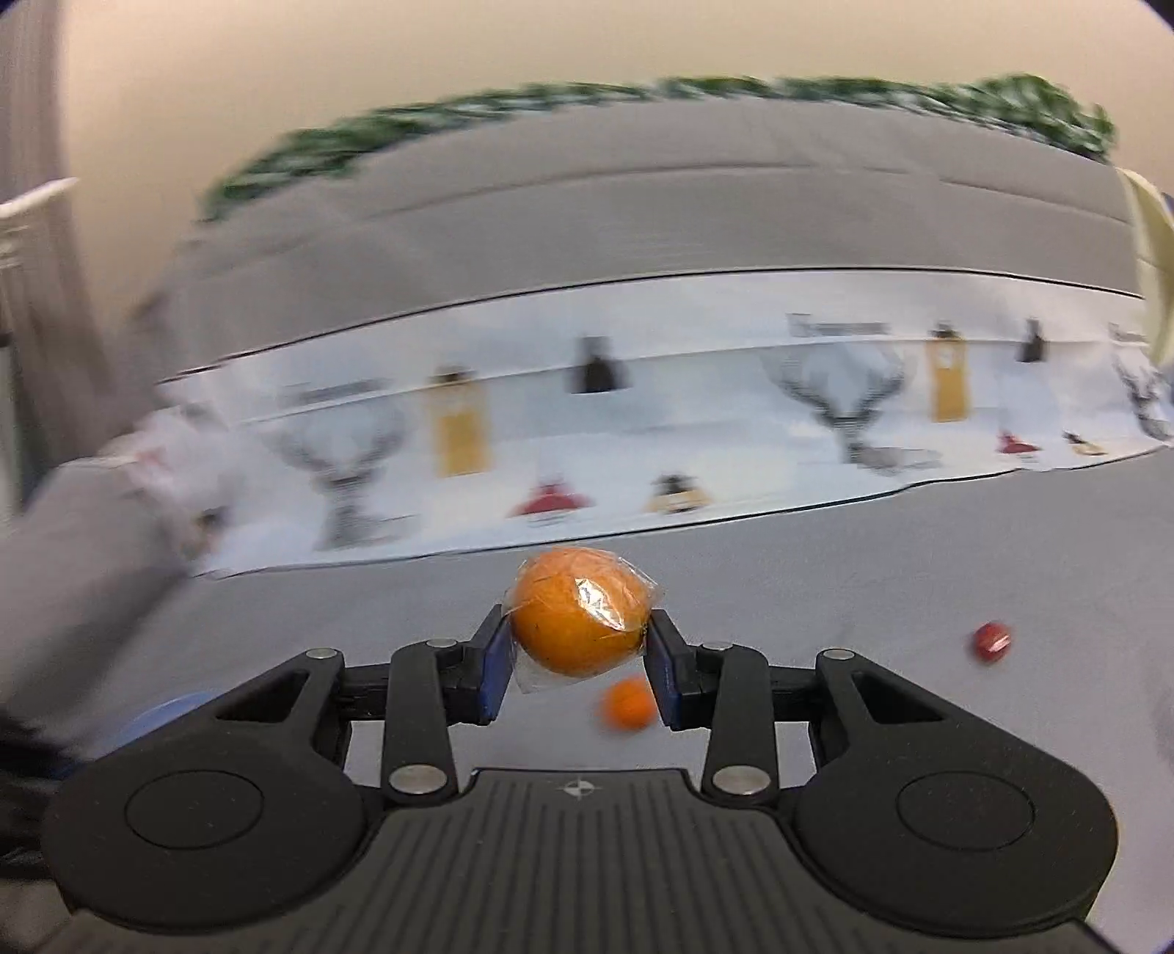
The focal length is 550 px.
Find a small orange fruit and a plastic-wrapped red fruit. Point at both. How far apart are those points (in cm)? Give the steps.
Small orange fruit: at (580, 610), depth ≈ 12.6 cm
Plastic-wrapped red fruit: at (992, 637), depth ≈ 32.3 cm
Difference in the image plane ≈ 32.3 cm
Depth difference = 32.3 - 12.6 = 19.7 cm
Distance = √(difference in the image plane² + depth difference²) = √(32.3² + 19.7²) = 37.8 cm
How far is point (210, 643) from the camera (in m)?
0.45
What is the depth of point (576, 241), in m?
0.56
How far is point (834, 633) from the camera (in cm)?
38.7
